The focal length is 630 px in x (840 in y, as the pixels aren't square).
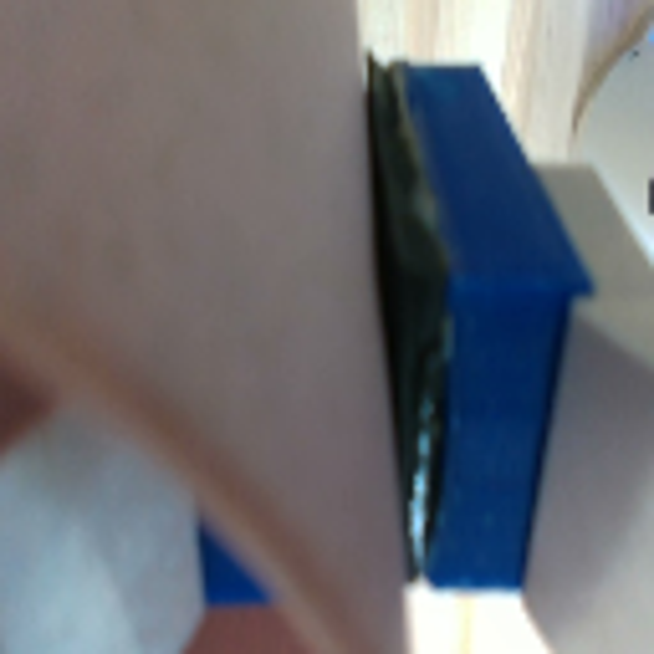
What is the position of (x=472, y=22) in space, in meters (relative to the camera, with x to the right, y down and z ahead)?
(0.135, -0.211, 0.590)

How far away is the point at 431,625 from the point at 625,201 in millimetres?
430

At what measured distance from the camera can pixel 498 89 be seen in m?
0.607

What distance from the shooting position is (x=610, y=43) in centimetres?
60.5

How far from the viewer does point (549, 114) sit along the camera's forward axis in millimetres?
620

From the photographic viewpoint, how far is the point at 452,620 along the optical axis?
77.7 centimetres

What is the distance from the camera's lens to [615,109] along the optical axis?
605mm

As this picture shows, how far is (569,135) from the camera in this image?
627mm

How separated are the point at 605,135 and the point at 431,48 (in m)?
0.180

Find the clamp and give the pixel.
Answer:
(344, 411)

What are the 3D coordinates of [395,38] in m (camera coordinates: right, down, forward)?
(0.064, -0.199, 0.588)

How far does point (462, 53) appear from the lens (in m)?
0.596

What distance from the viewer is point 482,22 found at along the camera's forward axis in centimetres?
59.1

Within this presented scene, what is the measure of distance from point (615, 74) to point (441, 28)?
6.59 inches
